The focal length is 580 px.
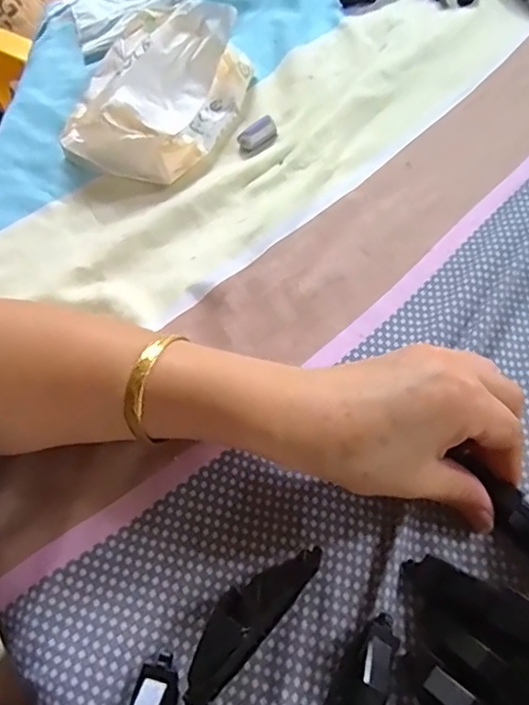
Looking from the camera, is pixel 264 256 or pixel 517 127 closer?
pixel 264 256

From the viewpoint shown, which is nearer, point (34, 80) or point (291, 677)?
point (291, 677)

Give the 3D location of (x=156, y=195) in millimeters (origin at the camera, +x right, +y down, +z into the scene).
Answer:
(-75, -109, 404)

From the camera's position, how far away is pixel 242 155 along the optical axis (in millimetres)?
426

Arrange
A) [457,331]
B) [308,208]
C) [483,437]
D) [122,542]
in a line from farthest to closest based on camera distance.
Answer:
1. [308,208]
2. [457,331]
3. [122,542]
4. [483,437]

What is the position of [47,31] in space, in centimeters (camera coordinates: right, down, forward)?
(-19.3, -28.6, 51.6)

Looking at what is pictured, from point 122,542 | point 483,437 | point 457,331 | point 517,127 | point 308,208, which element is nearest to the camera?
point 483,437

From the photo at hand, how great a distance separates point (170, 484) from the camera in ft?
0.97

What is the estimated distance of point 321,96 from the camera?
0.44 meters

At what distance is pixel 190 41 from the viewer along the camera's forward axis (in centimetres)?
43.4

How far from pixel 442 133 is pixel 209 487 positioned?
30.8 centimetres

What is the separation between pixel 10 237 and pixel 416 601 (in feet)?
1.10

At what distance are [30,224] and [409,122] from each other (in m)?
0.28

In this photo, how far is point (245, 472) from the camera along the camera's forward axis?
300mm

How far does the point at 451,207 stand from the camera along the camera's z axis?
1.261ft

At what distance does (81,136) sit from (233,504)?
10.69 inches

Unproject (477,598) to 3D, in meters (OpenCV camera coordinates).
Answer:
(0.092, 0.106, 0.249)

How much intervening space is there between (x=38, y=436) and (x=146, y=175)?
19.9cm

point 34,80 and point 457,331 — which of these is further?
point 34,80

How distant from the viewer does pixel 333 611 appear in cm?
26.6

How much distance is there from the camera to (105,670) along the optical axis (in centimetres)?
25.7

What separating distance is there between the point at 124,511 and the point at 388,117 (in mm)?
334

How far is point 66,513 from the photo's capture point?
290 millimetres
